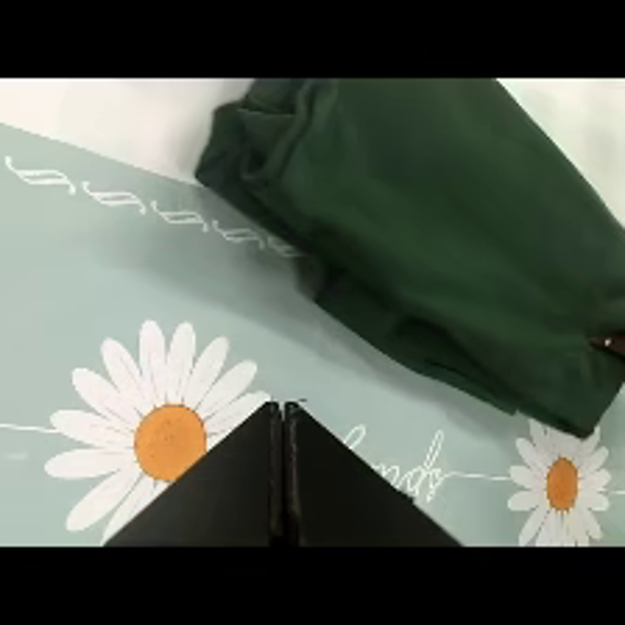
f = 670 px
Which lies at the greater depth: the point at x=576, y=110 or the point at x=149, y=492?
the point at x=576, y=110
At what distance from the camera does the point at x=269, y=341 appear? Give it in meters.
0.367 m
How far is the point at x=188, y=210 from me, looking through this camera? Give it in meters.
0.345 m
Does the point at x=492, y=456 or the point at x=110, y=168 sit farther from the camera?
the point at x=492, y=456
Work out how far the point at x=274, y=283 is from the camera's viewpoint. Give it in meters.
0.371 m
